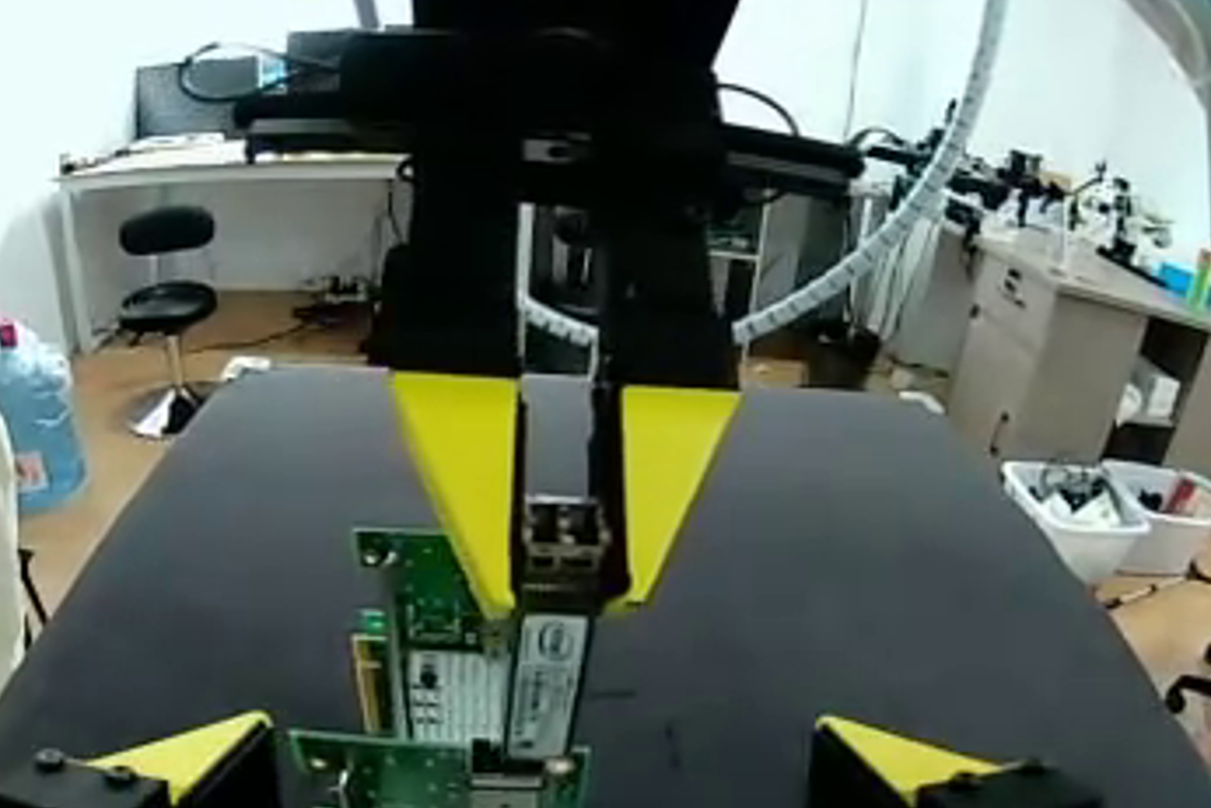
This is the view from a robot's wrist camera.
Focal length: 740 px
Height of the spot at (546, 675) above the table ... 7.0 inches
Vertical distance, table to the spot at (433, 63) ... 11.0 inches
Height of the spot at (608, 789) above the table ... 0.0 inches
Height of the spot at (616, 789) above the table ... 0.0 inches
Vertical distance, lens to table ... 11.0 inches
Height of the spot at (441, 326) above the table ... 9.0 inches
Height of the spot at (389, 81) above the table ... 10.8 inches
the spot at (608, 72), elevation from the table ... 11.0 inches
